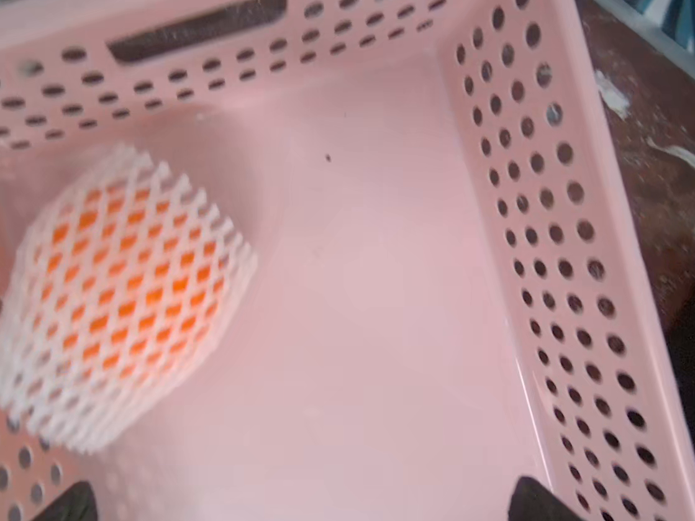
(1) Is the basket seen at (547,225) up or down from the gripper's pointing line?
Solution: It's up in the gripper's frame.
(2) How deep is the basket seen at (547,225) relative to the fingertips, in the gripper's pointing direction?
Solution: Still 10.1cm.
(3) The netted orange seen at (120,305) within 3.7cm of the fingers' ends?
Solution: no
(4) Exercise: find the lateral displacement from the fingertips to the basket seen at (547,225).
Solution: 10.3cm to the right.
